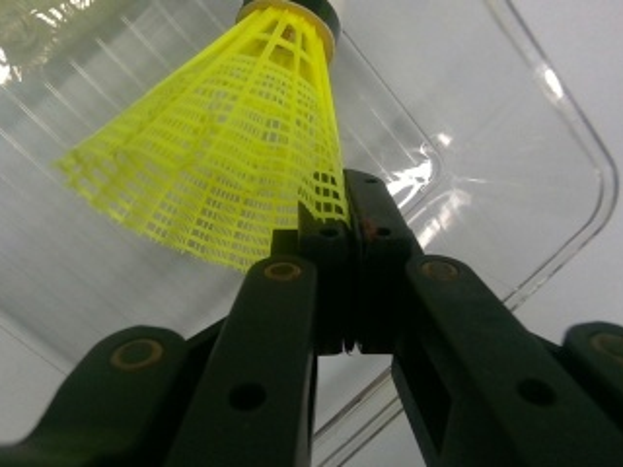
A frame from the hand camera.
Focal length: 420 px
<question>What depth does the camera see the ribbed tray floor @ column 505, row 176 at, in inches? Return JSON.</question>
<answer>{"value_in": 6.4}</answer>
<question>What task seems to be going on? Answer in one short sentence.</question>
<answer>The gripper seems to be picking up or placing a shuttlecock at a clear plastic container.</answer>
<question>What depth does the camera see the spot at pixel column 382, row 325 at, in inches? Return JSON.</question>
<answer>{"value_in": 3.5}</answer>
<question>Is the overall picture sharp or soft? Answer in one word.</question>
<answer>Soft</answer>
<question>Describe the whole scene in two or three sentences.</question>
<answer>A black gripper has its jaws closed together at the edge of a yellow mesh shuttlecock's skirt. Behind it is a clear plastic container with ridges and rounded corners. The container rests on a plain, pale surface.</answer>
